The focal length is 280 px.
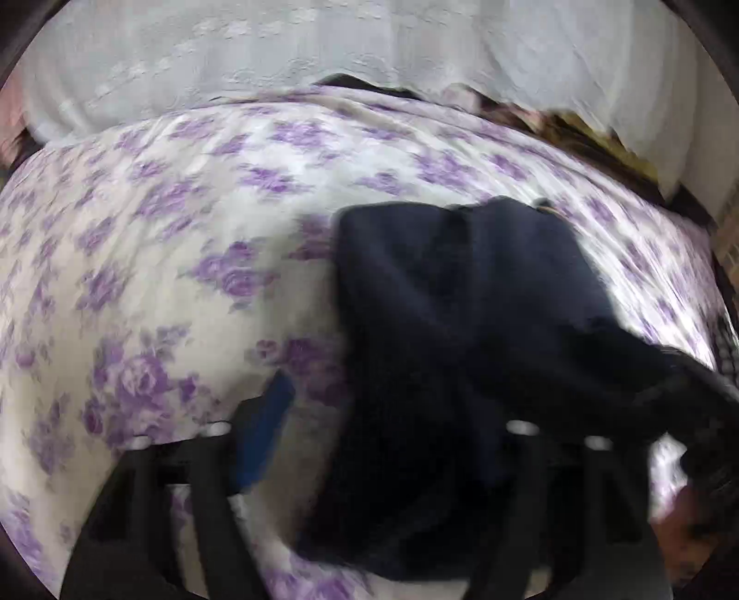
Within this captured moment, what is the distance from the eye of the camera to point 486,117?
42.5 centimetres

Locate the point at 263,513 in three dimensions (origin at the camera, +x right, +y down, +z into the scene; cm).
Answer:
(-4.2, 8.6, 8.7)

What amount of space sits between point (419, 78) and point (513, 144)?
21.9 centimetres

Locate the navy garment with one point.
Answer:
(461, 323)

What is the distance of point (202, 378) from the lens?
0.360 feet

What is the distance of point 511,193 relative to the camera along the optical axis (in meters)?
0.269

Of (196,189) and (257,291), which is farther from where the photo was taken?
(196,189)

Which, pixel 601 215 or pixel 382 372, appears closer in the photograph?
pixel 382 372

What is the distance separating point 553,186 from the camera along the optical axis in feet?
0.926

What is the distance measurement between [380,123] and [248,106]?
0.610 ft

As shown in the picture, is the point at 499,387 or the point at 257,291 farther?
the point at 257,291

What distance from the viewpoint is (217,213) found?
0.569 ft

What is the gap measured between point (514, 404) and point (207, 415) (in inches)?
4.85

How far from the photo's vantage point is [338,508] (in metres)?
0.085

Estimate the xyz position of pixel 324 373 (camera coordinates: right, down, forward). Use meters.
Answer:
(-0.020, 0.034, 0.133)

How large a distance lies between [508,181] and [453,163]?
0.069 m

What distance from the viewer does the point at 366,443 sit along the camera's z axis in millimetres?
97

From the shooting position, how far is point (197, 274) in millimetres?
140
